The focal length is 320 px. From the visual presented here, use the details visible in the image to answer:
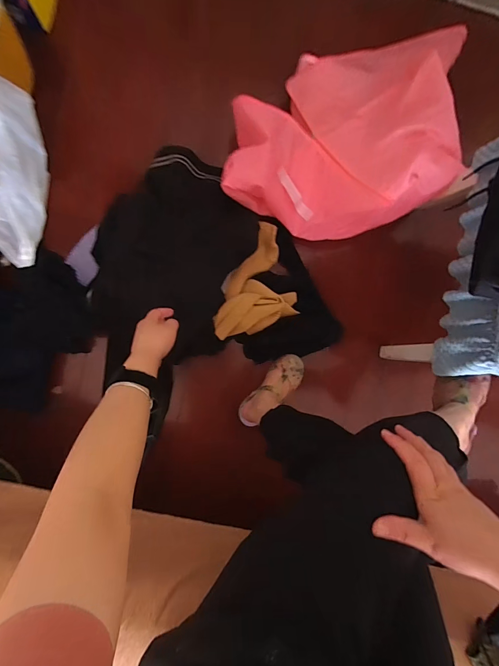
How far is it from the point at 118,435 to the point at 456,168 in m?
0.881

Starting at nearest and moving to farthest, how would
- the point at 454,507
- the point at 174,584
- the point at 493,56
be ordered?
the point at 454,507 → the point at 174,584 → the point at 493,56

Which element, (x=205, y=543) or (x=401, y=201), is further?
(x=401, y=201)

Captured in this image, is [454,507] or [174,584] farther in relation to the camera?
[174,584]

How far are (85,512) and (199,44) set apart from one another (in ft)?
3.229

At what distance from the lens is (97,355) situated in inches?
36.52

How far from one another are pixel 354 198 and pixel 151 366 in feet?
2.087

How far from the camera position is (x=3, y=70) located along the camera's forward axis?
0.665 meters

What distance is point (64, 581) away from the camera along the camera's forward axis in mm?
217

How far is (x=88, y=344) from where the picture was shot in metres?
0.856

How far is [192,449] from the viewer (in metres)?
0.904

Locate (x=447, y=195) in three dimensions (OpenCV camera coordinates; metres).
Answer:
(0.466, -0.322, 0.796)

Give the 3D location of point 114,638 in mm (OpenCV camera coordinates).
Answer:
(-95, 216, 216)

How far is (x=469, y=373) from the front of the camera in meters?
0.603

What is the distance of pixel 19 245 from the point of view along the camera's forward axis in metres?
0.655

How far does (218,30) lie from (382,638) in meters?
1.123

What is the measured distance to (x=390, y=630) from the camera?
1.105ft

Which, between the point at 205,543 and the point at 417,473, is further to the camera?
the point at 205,543

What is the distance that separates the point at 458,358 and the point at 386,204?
0.376 metres

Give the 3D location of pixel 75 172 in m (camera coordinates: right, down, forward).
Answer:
(-0.479, -0.438, 0.890)

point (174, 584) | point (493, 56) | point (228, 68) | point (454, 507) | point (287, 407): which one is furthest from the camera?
point (493, 56)

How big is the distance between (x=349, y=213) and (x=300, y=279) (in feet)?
0.654

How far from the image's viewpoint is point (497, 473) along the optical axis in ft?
6.185
